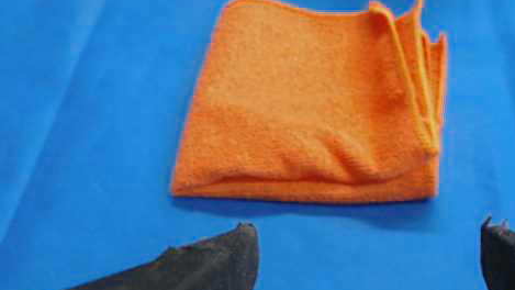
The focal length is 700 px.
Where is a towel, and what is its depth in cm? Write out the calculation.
Position in the image: (318, 108)
Edge pixels: (194, 90), (442, 102)
Size in pixels = √((442 − 194)² + (102 − 90)²) = 248 px
Actual size ≈ 14.8 cm
Depth = focal length × actual size ÷ size in pixels = 700 × 14.8 ÷ 248 = 41.8 cm
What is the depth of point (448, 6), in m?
0.501
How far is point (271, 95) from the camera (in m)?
0.415
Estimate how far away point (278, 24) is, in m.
0.452
